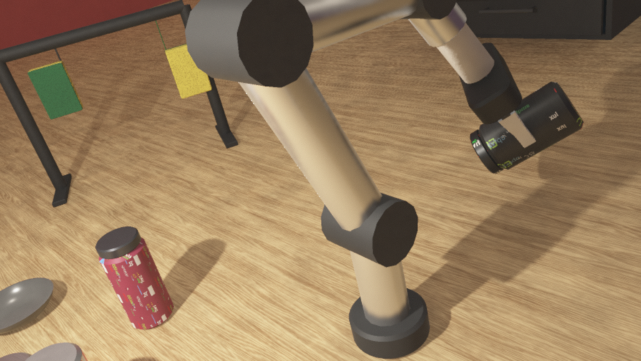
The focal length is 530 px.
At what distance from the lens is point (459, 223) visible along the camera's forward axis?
0.811m

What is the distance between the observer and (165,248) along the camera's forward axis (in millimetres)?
936

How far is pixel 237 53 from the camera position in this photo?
1.247 feet

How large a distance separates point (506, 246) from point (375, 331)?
25.2 cm

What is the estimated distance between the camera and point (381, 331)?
1.979 ft

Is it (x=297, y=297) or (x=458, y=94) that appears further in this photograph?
(x=458, y=94)

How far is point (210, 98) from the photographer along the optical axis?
1.287 m

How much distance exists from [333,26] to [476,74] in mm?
275

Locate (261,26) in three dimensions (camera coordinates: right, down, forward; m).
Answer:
(-0.043, -0.112, 0.387)

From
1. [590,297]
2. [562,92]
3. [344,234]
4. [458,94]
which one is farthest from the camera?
[458,94]

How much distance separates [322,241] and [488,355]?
33.5cm

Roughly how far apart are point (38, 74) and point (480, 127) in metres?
0.920

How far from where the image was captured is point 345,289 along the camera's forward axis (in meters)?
0.736

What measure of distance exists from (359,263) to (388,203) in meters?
0.082

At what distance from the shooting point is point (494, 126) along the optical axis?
0.739 meters

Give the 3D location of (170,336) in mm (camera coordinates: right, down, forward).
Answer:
(-205, 213, 729)

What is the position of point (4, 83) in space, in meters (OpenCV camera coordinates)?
(-0.669, -0.205, 1.126)

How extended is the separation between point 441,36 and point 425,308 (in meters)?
0.324

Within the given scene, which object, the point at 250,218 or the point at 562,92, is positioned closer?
the point at 562,92

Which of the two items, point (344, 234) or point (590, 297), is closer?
point (344, 234)

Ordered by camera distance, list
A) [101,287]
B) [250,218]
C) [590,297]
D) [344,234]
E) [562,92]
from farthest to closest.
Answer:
[250,218], [101,287], [562,92], [590,297], [344,234]

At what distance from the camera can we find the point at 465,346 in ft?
1.982

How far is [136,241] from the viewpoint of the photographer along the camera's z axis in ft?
2.308
